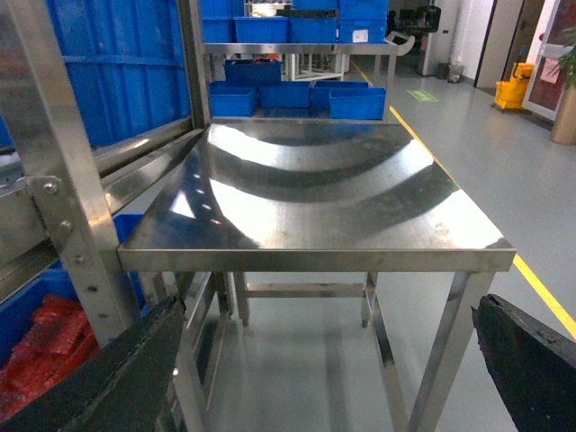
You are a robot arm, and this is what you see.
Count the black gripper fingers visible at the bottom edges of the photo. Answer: There are two black gripper fingers.
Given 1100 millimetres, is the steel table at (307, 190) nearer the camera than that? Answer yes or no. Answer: Yes
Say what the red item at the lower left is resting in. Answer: The red item is in a blue bin.
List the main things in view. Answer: Shiny metal table, metal frame, blue bins, red item, yellow floor line, black gripper fingers
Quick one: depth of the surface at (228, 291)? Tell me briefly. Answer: Close to 1331 millimetres.
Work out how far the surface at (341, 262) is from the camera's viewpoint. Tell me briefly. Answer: About 494 millimetres from the camera.
